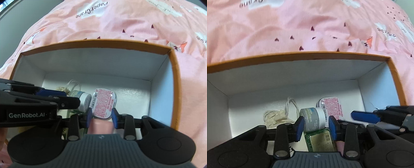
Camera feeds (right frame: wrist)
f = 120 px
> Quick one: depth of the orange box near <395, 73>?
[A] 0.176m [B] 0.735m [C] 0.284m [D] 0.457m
[A]
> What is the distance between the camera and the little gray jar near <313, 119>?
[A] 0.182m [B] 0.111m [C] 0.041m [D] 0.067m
[A]
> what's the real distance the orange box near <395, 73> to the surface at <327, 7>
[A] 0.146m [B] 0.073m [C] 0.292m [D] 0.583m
[C]
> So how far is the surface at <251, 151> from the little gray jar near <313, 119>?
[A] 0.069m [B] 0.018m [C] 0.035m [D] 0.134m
[D]
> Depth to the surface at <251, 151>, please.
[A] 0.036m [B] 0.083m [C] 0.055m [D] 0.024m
[C]
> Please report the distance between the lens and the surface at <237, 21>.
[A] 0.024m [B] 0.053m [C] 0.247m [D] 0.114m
[C]
